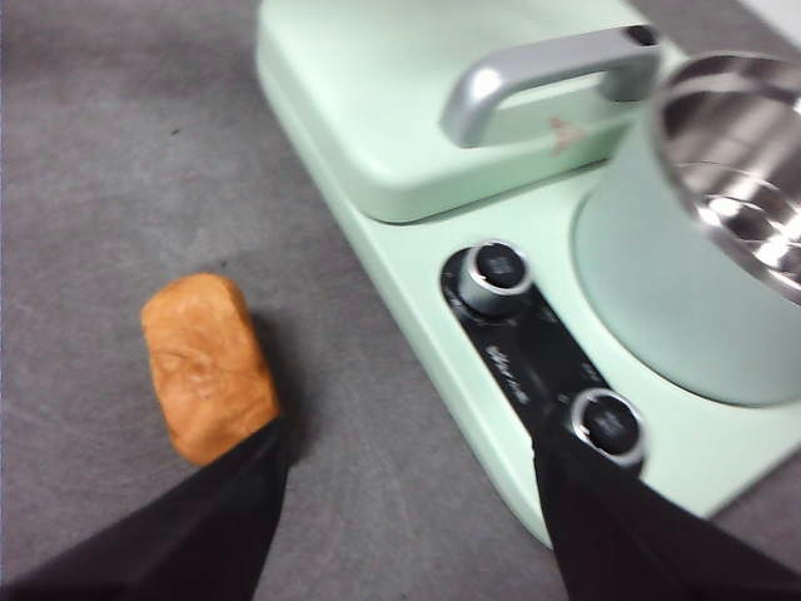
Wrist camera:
Input: On screen, must the lid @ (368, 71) move down or up to reach the small mint-green steamer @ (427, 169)?
Output: down
Input: For the orange-brown potato to reach the lid, which vertical direction in the image does it need to move?
Output: up
Input: The orange-brown potato is where the lid has to end up. Which way does it move, left or right?
Output: left
Input: Tell me whether the orange-brown potato is left or right of the small mint-green steamer in the image.
Output: left
Input: Suppose the gripper extends 0.1 m forward. Do the fingertips end up beyond the point level with the lid? Yes or no?
Output: no
